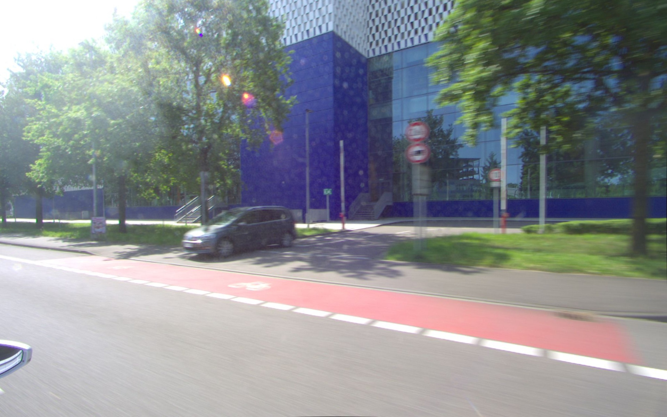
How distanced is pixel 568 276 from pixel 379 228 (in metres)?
18.0

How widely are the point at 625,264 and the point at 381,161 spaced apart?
109ft

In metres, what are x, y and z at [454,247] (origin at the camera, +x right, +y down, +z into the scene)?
(3.90, 1.03, 11.03)

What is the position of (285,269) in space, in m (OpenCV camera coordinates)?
(-1.33, 1.44, 9.38)

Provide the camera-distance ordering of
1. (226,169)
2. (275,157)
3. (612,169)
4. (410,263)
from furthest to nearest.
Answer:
1. (612,169)
2. (275,157)
3. (226,169)
4. (410,263)

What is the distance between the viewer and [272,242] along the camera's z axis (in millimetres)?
13069

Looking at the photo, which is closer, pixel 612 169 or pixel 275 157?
pixel 275 157

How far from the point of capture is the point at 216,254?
12.2 meters

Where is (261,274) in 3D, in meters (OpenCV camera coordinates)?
(-1.90, 1.50, 8.96)

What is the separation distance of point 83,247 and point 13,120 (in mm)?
24197

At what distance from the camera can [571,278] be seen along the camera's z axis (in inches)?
281

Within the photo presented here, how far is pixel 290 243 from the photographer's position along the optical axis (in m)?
13.7

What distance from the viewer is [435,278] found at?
303 inches

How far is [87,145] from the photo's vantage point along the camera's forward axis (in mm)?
23086

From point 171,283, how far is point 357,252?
19.8 feet

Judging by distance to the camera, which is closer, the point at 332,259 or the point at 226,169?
the point at 332,259

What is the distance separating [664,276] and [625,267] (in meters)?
0.61

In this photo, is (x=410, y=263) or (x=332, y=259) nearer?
(x=410, y=263)

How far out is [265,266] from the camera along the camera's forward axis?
9963mm

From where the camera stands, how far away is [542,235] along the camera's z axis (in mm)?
16081

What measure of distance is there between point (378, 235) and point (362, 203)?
56.5ft

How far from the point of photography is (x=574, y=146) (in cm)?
1191

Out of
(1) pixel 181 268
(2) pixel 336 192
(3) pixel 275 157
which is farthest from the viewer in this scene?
(3) pixel 275 157
